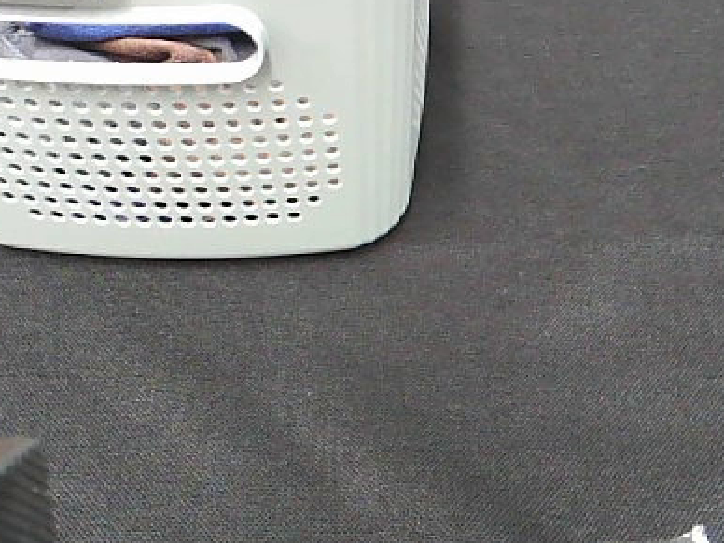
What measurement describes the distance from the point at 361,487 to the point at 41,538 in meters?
0.28

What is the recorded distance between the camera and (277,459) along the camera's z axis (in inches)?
15.79

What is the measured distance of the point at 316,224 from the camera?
45.2 cm

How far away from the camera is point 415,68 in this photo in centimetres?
43.0

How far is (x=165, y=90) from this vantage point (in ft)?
1.25

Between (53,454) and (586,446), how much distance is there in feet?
0.76

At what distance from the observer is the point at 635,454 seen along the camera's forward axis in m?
0.40

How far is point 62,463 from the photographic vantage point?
40.5 centimetres

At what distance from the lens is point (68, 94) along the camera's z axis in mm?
386

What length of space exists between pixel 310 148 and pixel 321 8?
0.248 feet

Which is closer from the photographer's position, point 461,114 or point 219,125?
point 219,125

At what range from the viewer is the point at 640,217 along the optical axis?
48.5 centimetres

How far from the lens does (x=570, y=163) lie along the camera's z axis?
20.29 inches

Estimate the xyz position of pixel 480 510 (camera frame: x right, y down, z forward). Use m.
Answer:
(0.049, 0.099, 0.381)

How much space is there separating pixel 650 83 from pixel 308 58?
27.7cm

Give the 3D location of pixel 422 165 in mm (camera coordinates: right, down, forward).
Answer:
(34, -60, 519)

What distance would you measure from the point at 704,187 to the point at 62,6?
1.110 ft

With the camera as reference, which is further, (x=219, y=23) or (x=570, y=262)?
(x=570, y=262)

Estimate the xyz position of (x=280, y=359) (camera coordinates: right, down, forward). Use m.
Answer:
(-0.038, 0.041, 0.435)

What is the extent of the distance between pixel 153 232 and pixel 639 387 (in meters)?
0.24
